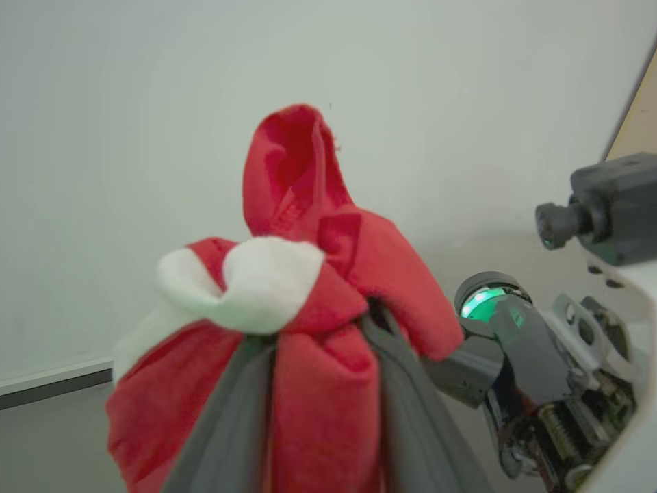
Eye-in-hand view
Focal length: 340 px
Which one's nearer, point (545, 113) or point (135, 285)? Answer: point (135, 285)
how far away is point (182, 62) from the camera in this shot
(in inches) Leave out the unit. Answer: 21
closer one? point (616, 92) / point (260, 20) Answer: point (260, 20)
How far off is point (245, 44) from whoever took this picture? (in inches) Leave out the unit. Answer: 22
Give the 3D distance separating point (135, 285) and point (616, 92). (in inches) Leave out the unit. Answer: 70
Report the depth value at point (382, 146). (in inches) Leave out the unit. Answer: 32
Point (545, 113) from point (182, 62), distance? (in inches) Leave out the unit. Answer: 44
